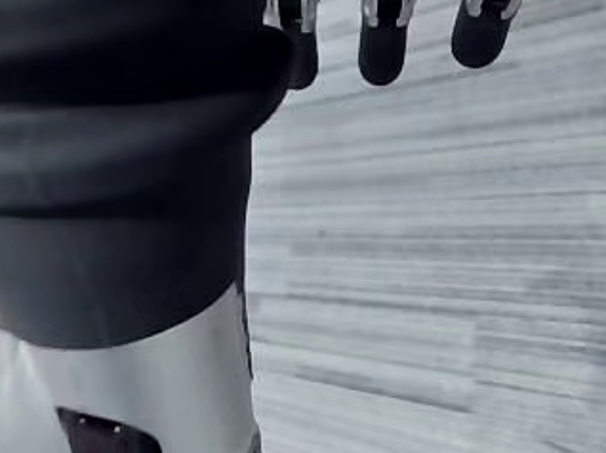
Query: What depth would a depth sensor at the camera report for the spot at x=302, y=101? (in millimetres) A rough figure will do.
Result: Estimated at 871 millimetres.
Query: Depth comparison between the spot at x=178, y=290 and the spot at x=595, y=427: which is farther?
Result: My answer is the spot at x=595, y=427.
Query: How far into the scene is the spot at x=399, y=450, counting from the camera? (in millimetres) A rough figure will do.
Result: 645 millimetres or so.
